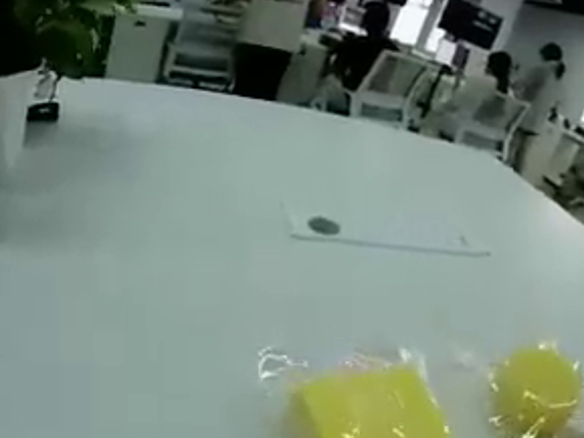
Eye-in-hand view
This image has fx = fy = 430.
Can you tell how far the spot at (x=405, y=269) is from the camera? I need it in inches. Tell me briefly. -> The range from the camera to the spot at (x=405, y=269) is 18.9 in.
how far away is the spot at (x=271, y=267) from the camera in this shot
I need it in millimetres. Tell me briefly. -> The spot at (x=271, y=267) lies at roughly 432 mm from the camera.
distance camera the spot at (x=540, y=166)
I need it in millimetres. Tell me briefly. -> Measured from the camera, the spot at (x=540, y=166) is 3904 mm away.
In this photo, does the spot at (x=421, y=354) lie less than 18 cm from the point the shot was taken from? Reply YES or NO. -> NO.
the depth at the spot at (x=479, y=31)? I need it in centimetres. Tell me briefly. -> From the viewpoint of this photo, the spot at (x=479, y=31) is 332.6 cm away.
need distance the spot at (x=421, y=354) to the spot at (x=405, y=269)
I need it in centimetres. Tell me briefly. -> Straight-line distance, the spot at (x=421, y=354) to the spot at (x=405, y=269): 14.2 cm.
